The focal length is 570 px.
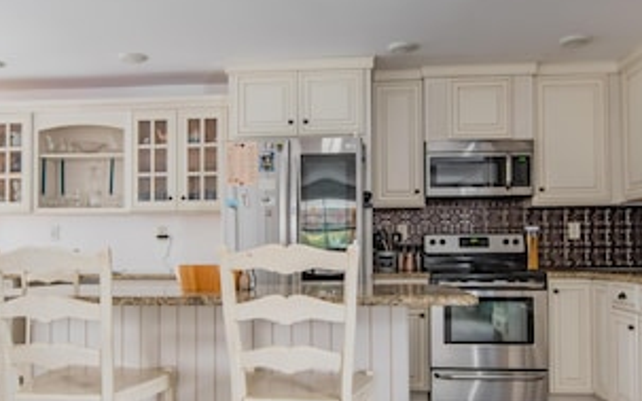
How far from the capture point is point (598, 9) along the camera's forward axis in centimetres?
322

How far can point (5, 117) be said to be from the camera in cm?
471

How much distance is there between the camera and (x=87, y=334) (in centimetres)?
224

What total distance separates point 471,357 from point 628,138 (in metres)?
1.93

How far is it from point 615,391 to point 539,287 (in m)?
0.79

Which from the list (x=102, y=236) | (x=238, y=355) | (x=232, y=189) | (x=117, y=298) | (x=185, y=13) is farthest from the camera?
(x=102, y=236)

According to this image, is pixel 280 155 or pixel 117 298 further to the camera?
pixel 280 155

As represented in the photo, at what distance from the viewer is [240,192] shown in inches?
157

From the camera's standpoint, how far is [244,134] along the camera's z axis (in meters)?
4.11

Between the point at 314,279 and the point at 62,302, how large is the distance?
2336 millimetres

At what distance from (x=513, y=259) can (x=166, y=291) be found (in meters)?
2.58

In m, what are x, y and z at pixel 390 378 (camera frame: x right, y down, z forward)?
(0.26, 0.66, 2.01)

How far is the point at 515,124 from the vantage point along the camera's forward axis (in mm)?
4135

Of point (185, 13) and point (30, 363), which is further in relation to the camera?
point (185, 13)

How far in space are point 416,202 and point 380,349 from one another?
231 cm

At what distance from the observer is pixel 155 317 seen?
7.16 ft

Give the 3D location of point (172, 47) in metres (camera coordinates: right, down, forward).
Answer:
(-0.97, -0.98, 3.94)

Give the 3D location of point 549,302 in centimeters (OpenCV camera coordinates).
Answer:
(156, 70, 370)

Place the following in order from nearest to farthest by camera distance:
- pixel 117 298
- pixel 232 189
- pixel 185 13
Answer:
pixel 117 298 < pixel 185 13 < pixel 232 189

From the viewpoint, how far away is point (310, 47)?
3.84 metres

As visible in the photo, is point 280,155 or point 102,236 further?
point 102,236

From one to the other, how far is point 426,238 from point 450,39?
145 cm

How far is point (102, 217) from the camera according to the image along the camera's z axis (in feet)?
15.6
